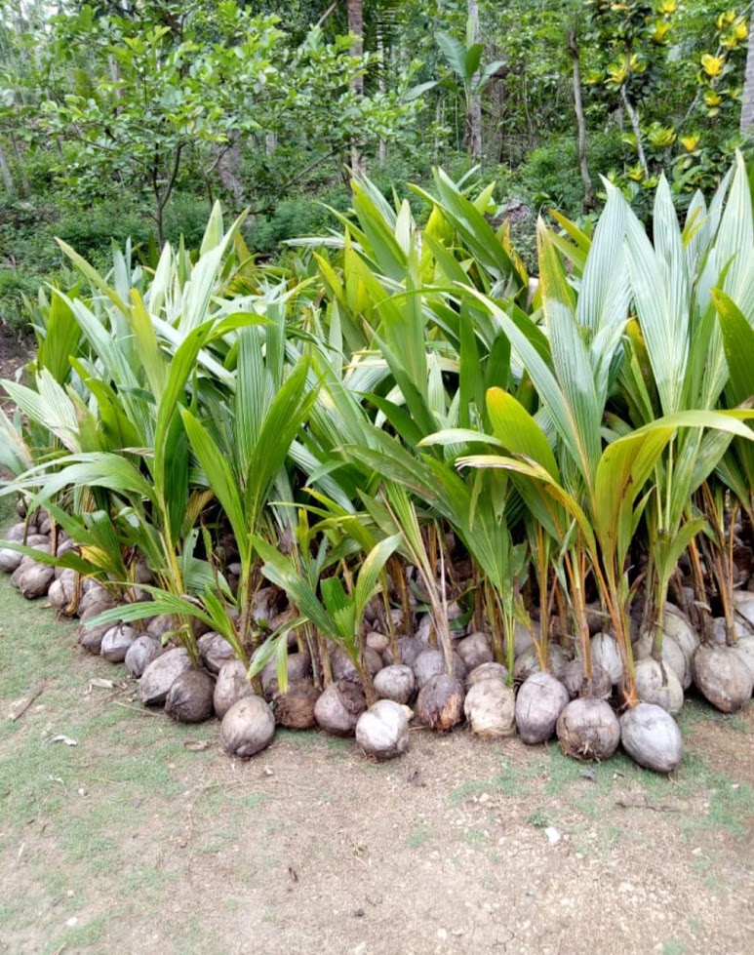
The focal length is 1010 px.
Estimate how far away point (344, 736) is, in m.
3.41
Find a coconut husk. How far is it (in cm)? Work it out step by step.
Pixel: (539, 707)
Endpoints: (530, 744), (548, 673)
Apparent span = √((548 - 530)² + (744 - 673)²) = 73 px
Actual span ≈ 23.8 cm
Depth = focal length · actual span / apparent span = 1010 · 23.8 / 73 = 329.3 cm
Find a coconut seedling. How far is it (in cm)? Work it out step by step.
Pixel: (333, 599)
Endpoints: (255, 537), (376, 700)
Apparent span = √((376 - 255)² + (700 - 537)²) = 203 px
Actual span ≈ 66.3 cm
Depth = focal length · actual span / apparent span = 1010 · 66.3 / 203 = 329.9 cm
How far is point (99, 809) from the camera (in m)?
3.17
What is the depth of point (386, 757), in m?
3.27
